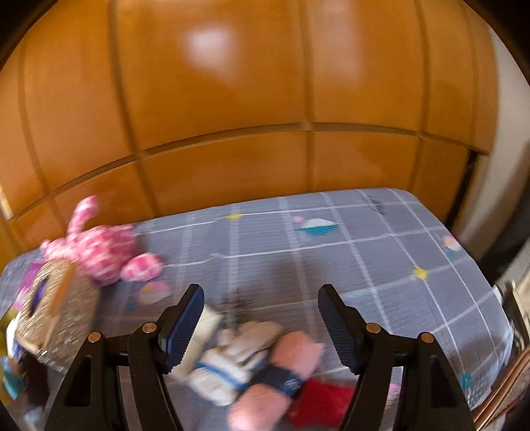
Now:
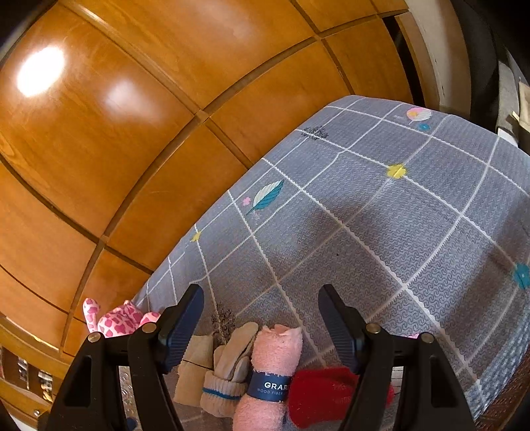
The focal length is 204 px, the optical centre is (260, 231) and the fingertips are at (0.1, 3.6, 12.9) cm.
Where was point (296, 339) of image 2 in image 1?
[315, 352]
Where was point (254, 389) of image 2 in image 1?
[269, 380]
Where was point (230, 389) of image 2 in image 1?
[239, 375]
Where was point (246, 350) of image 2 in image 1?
[266, 344]
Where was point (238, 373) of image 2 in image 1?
[254, 362]
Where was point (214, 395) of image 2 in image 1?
[217, 375]
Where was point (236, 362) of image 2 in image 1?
[254, 353]
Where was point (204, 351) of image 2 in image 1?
[208, 327]
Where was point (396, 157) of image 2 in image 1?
[424, 263]
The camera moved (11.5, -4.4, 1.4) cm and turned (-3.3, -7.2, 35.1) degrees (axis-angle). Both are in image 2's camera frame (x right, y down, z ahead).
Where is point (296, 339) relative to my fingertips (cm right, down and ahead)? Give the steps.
Same point in image 1: (315, 352)
Lens distortion: too large to triangulate
Depth by eye: about 16.4 cm
Right of the camera: about 3.2 cm
Down from the camera: about 9.7 cm
Offset = (right, down, depth) - fingertips = (3.2, 9.7, 16.4) - (0.1, 3.6, 12.9) = (3.1, 6.1, 3.5) cm
Between the fingers? no
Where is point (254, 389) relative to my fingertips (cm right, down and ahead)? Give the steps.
Same point in image 1: (269, 380)
Lens distortion: too large to triangulate
Depth by eye: about 13.9 cm
Right of the camera: about -0.5 cm
Down from the camera: about 13.7 cm
Offset = (right, down, depth) - fingertips = (-0.5, 13.7, 13.9) - (0.1, 3.6, 12.9) = (-0.6, 10.1, 1.0) cm
Between the fingers? no
